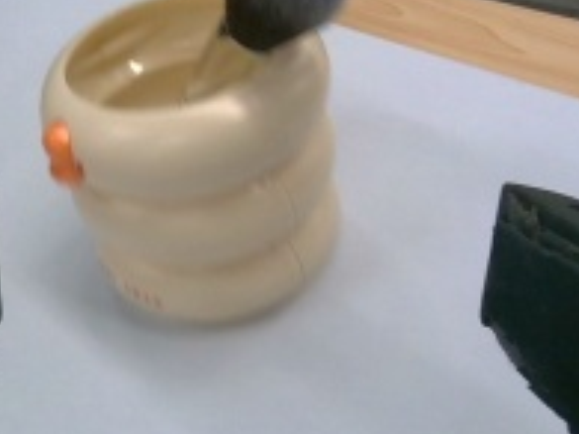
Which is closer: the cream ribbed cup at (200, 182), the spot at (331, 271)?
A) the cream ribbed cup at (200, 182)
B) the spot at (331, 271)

A)

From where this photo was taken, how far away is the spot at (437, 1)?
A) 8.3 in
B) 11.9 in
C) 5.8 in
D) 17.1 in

D)

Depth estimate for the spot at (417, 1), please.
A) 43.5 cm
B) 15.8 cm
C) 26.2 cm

A)

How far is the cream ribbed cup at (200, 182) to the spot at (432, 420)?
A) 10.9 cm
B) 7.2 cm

A)

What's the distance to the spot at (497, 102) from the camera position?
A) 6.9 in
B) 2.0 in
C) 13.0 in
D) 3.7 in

C)

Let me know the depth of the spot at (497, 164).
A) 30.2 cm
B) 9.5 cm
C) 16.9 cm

A)

